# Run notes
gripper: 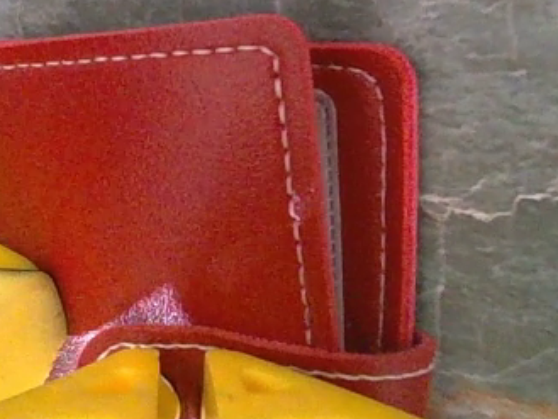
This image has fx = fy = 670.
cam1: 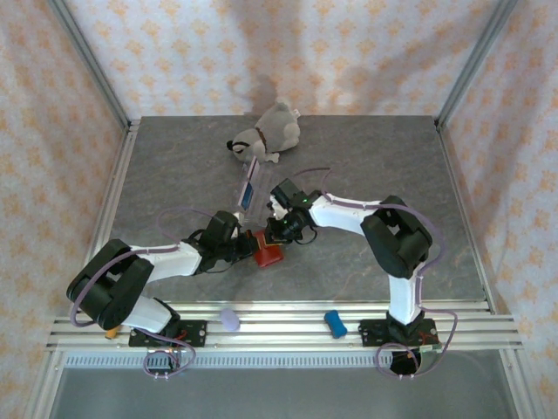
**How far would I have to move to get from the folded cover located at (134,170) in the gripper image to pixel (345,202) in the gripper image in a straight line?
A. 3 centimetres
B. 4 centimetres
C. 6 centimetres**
A. 3 centimetres

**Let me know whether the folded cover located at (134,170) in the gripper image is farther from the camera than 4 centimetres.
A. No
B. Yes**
B. Yes

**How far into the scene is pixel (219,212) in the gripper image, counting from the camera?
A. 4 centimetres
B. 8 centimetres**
B. 8 centimetres

